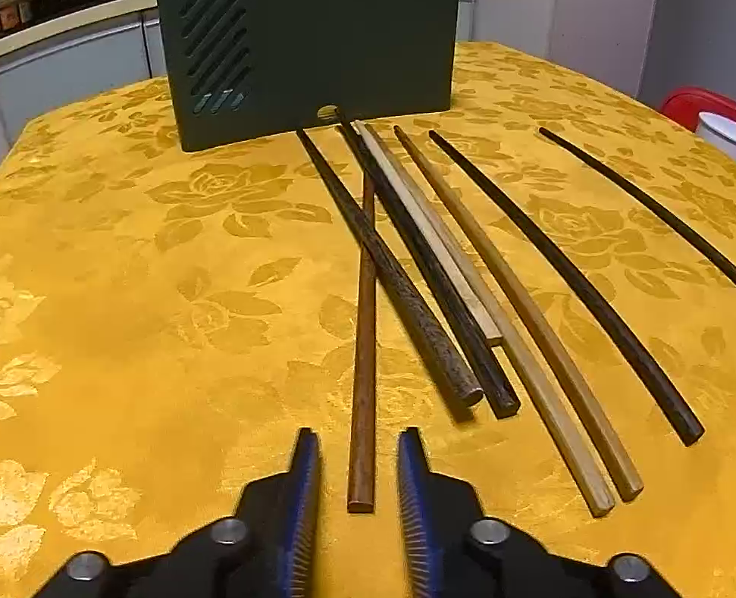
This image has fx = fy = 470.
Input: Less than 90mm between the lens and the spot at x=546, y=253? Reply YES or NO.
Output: NO
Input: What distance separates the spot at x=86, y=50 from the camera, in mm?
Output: 725mm
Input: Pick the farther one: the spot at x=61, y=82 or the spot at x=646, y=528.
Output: The spot at x=61, y=82
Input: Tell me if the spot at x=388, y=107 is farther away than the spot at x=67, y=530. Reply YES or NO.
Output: YES
